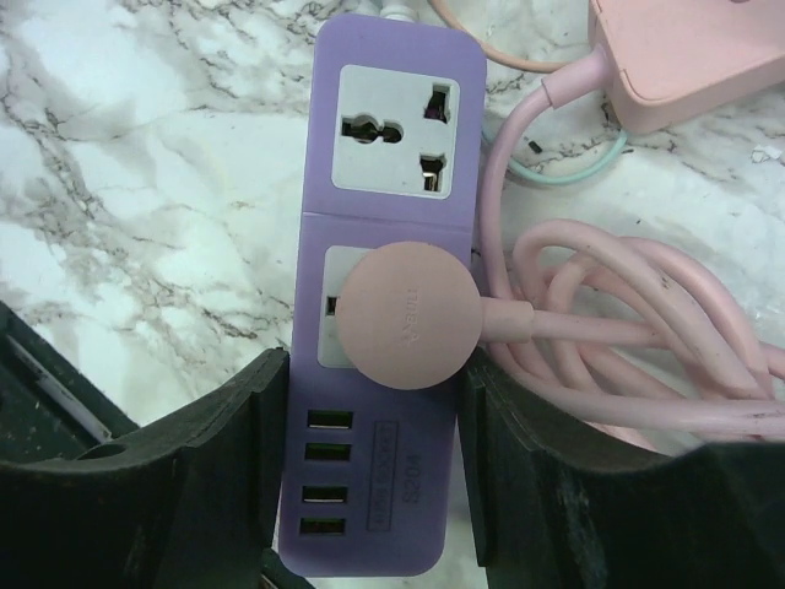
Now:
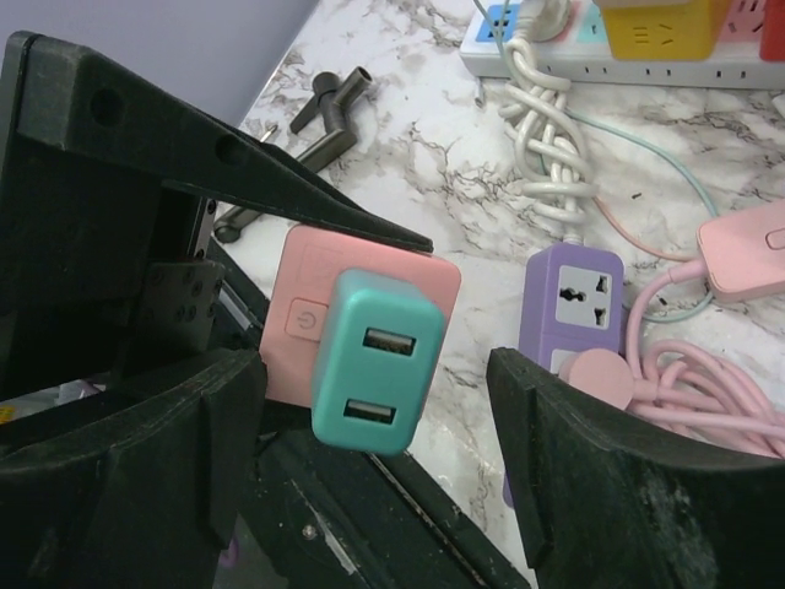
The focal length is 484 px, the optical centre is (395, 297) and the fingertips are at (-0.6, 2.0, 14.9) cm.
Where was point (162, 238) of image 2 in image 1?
out of view
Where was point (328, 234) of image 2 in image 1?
out of view
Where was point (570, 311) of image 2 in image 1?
[367, 164]
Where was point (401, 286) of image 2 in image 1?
out of view
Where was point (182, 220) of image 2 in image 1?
out of view
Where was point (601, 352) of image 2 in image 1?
[414, 248]
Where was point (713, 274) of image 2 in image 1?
[625, 71]
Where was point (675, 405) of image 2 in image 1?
[575, 344]
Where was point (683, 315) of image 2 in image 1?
[573, 171]
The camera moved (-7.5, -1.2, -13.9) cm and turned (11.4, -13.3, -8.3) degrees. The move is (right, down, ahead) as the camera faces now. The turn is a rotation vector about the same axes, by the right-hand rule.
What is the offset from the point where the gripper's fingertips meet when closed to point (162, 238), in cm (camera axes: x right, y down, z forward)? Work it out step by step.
Same point in image 1: out of view, so can't triangulate
Depth by eye ~ 18.0 cm
Right of the camera = (x - centre x) * depth / focal length = (162 - 395) * 18.0 / 484 = -8.7 cm
Down from the camera = (y - centre y) * depth / focal length = (238 - 297) * 18.0 / 484 = -2.2 cm
From the fingertips = (right, down, depth) - fingertips = (-8.7, -2.2, 18.0) - (-0.6, 2.0, 14.9) = (-8.1, -4.2, 3.1) cm
Between the fingers? no
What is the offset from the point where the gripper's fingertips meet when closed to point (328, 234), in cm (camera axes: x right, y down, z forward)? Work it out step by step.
Same point in image 1: out of view, so can't triangulate
Depth by eye ~ 15.2 cm
Right of the camera = (x - centre x) * depth / focal length = (328 - 395) * 15.2 / 484 = -2.1 cm
Down from the camera = (y - centre y) * depth / focal length = (234 - 297) * 15.2 / 484 = -2.0 cm
From the fingertips = (right, down, depth) - fingertips = (-2.1, -2.0, 15.2) - (-0.6, 2.0, 14.9) = (-1.5, -4.0, 0.3) cm
Between the fingers? no
